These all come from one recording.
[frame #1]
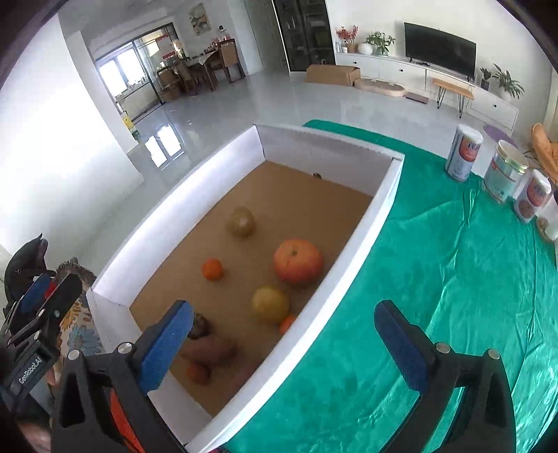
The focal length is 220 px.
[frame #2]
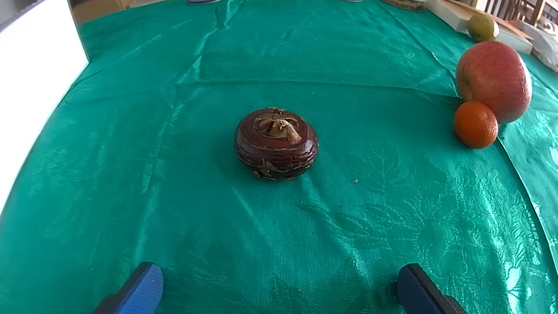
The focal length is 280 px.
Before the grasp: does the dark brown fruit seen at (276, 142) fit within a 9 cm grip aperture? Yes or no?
yes
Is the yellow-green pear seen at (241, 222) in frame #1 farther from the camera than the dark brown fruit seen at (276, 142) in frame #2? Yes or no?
yes
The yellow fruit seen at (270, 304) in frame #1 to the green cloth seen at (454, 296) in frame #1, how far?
27.2 cm
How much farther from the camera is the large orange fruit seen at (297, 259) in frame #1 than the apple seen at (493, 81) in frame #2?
13.0 cm
